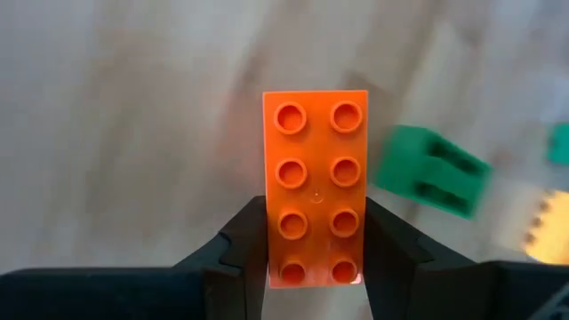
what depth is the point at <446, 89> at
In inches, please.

6.4

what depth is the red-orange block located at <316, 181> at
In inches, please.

3.5

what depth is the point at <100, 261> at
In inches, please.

3.7

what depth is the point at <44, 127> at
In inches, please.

3.2

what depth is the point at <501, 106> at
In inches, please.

7.6

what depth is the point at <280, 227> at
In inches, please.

3.5

